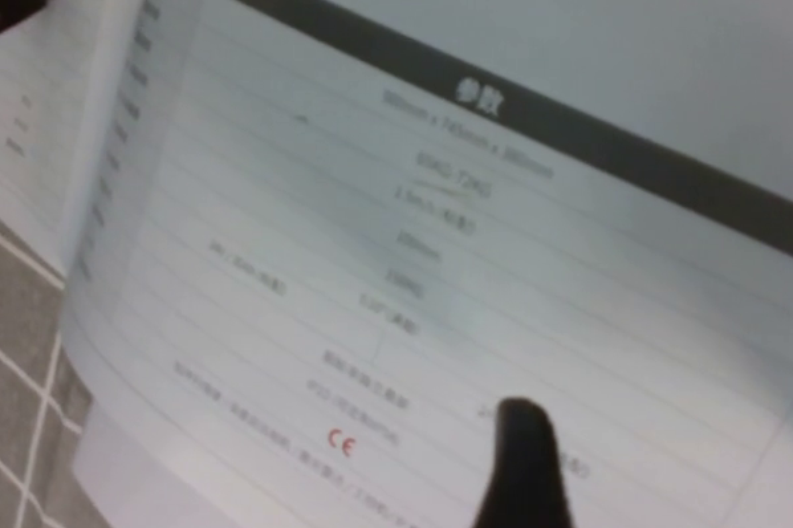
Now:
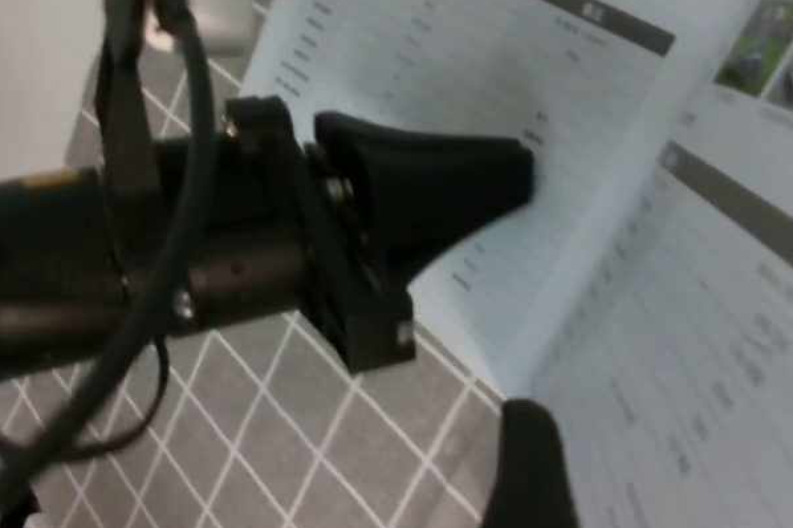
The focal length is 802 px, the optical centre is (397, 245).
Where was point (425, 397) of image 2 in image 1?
[30, 321]
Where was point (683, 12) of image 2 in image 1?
out of view
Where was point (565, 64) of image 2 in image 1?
out of view
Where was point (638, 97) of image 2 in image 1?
out of view
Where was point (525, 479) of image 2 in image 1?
on the gripper
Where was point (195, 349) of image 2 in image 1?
out of view
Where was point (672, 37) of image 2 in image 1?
out of view
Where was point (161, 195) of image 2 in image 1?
moved
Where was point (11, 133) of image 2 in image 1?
out of view
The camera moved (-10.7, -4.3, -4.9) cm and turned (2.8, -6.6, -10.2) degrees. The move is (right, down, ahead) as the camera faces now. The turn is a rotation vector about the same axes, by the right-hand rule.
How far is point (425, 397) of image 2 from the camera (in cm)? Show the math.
In image 1: (30, 321)
Lens distortion: small
Without the rotation = (30, 321) rotated by (-2.8, 6.6, 10.2) degrees = (124, 301)
Shift in x = 124 - 425 = -301 px
Pixels from centre = 124 - 397 = -273 px
Depth = (focal length * move right - pixels from centre * move ahead) / shift = (802 * (-10.7) - (-273) * (-4.9)) / (-301) = (-8581.4 - 1337.7) / (-301) = -9919.1 / (-301) = 33.0 cm
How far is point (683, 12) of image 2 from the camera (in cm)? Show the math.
In image 1: out of view, so can't triangulate
Estimated depth ~ 25.9 cm
